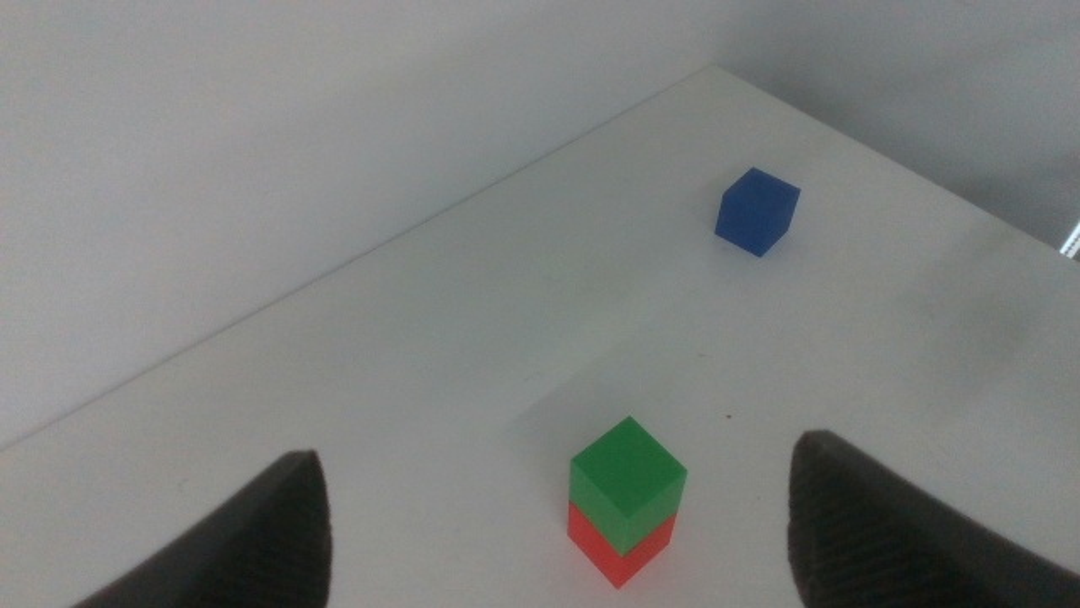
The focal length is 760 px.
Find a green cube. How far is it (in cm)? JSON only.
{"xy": [628, 475], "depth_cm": 43.8}
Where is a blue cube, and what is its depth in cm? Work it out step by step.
Position in the image: (760, 201)
Endpoints: (739, 245), (774, 175)
Size in the image = √((774 − 739)² + (245 − 175)²) = 78 px
Actual size ≈ 7.0 cm
Distance = focal length × actual size / size in the image = 760 × 7.0 / 78 = 68.2 cm
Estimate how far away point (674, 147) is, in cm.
83.5
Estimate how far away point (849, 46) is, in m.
0.93
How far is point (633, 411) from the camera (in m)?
0.61
